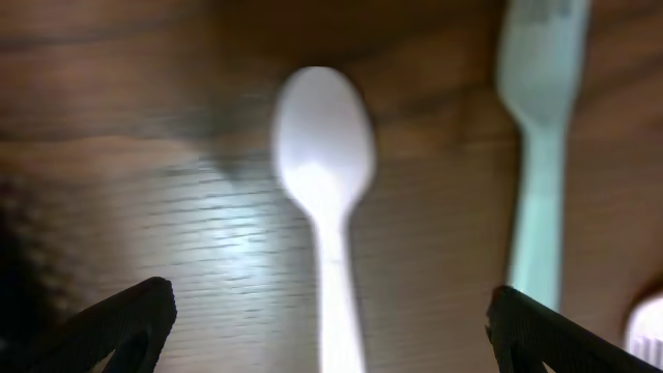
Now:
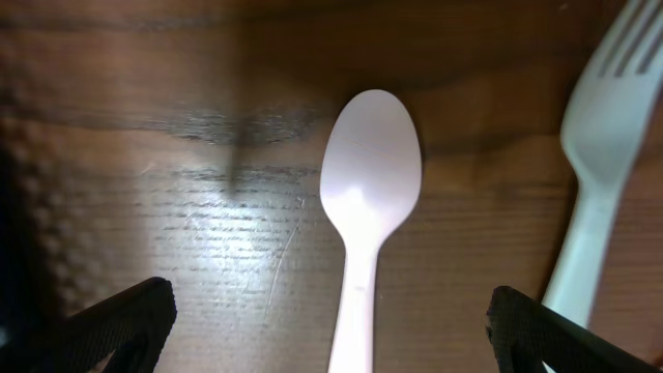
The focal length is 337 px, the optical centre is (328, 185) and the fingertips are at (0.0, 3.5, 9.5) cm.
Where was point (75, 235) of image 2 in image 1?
[59, 246]
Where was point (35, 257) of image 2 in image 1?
[25, 271]
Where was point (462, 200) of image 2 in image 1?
[416, 163]
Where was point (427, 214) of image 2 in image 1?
[386, 182]
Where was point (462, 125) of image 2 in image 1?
[404, 90]
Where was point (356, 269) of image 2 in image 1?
[329, 243]
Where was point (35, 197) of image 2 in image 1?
[14, 214]
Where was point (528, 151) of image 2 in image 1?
[470, 108]
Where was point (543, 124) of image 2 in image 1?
[477, 80]
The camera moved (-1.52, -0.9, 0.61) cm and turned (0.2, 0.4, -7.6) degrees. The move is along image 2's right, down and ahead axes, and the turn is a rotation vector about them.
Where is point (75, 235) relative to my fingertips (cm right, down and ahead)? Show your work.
Match in image 1: (59, 246)
Lens distortion: small
Without the rotation = (59, 246) rotated by (-0.2, -0.4, 7.6) degrees = (49, 211)
Disparity in x = 49 − 75 = -26 px
Pixels from centre = 49 − 328 = -279 px
Depth = (focal length × move right − pixels from centre × move ahead) ÷ disparity = (337 × (-1.52) − (-279) × 0.61) ÷ (-26) = (-512.24 − (-170.19)) ÷ (-26) = -342.05 ÷ (-26) = 13.2 cm
Right of the camera = (x − centre x) × depth ÷ focal length = (75 − 328) × 13.2 ÷ 337 = -9.9 cm
Down from the camera = (y − centre y) × depth ÷ focal length = (235 − 185) × 13.2 ÷ 337 = 2.0 cm
Offset = (right, down, depth) − fingertips = (-9.9, 2.0, 13.2) − (0.0, 3.5, 9.5) = (-9.9, -1.5, 3.7) cm
If I closed now, would that point be between the fingertips? no
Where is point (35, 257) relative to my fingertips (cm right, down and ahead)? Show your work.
Match in image 1: (25, 271)
Lens distortion: small
Without the rotation = (25, 271) rotated by (-0.2, -0.4, 7.6) degrees = (12, 232)
Disparity in y = 232 − 257 = -25 px
Pixels from centre = 232 − 185 = 47 px
Depth = (focal length × move down − pixels from centre × move ahead) ÷ disparity = (337 × (-0.9) − 47 × 0.61) ÷ (-25) = (-303.3 − 28.67) ÷ (-25) = -331.97 ÷ (-25) = 13.3 cm
Right of the camera = (x − centre x) × depth ÷ focal length = (35 − 328) × 13.3 ÷ 337 = -11.6 cm
Down from the camera = (y − centre y) × depth ÷ focal length = (257 − 185) × 13.3 ÷ 337 = 2.8 cm
Offset = (right, down, depth) − fingertips = (-11.6, 2.8, 13.3) − (0.0, 3.5, 9.5) = (-11.6, -0.7, 3.8) cm
If I closed now, would that point be between the fingertips? no
